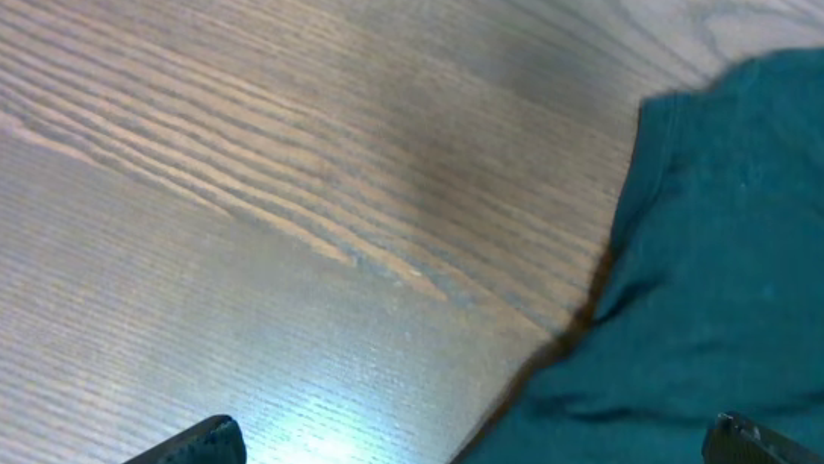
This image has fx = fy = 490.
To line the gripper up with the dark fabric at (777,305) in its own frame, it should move 20.3 cm to the right and 9.6 cm down.
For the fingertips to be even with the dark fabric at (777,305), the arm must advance 21.3 cm.
